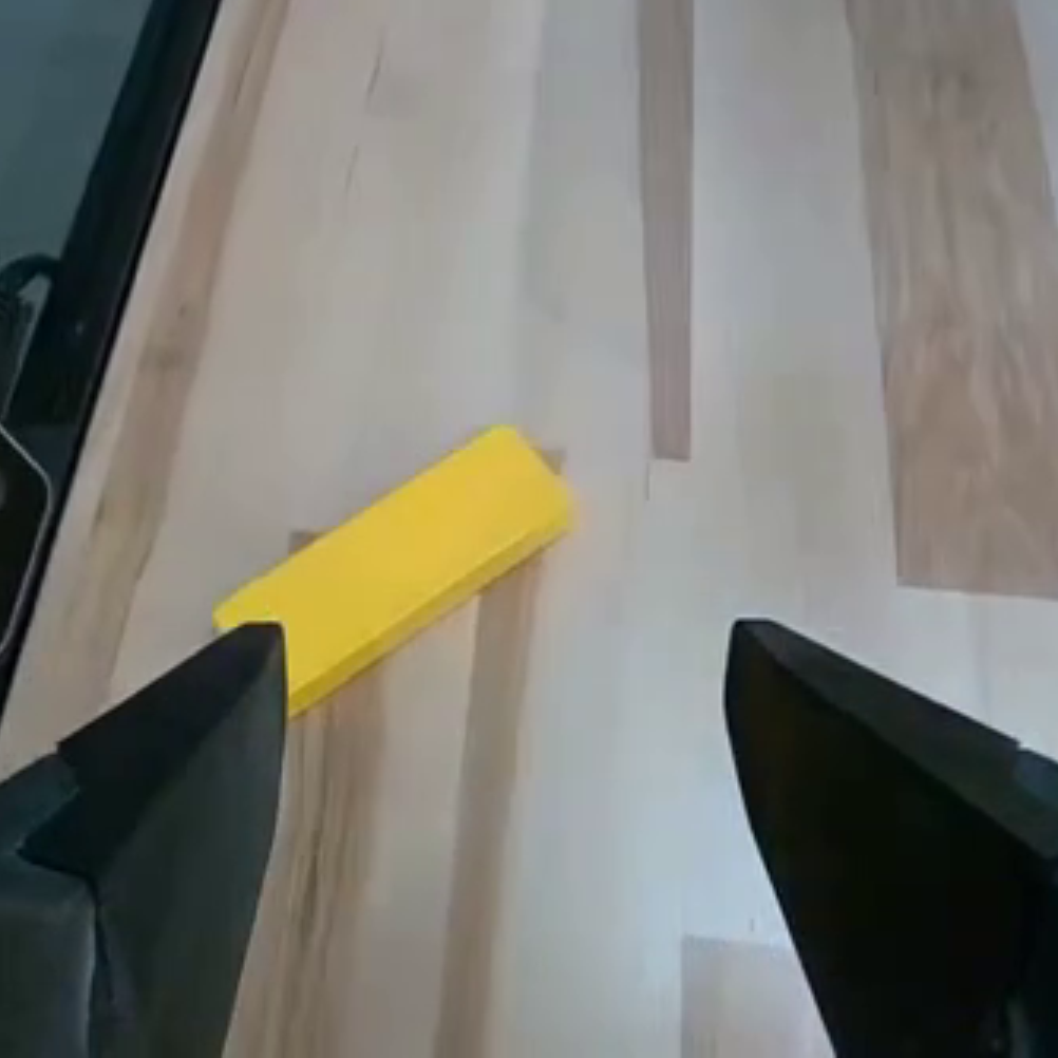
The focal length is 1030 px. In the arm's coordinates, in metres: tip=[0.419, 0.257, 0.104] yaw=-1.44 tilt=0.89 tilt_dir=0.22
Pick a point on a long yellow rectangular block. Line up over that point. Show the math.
Long yellow rectangular block: at (397, 565)
Spot straight below the gripper: (516, 855)
Offset right in the picture ≈ -0.021 m
Offset up in the picture ≈ 0.054 m
Picture right, in the arm's axes = (cos(yaw), sin(yaw)) = (cos(-1.44), sin(-1.44)) = (0.130, -0.991)
Picture up, in the arm's axes = (-sin(yaw), cos(yaw)) = (0.991, 0.130)
Move = offset right × picture right + offset up × picture up = -0.021 × (0.130, -0.991) + 0.054 × (0.991, 0.130) = (0.051, 0.028) m
Goal = tip + move = (0.419, 0.257) + (0.051, 0.028) = (0.470, 0.285) m
Length of the move = √(0.051² + 0.028²) = 0.058 m
Already lined up (within 0.02 m)? 0.058 ≥ 0.02, so no
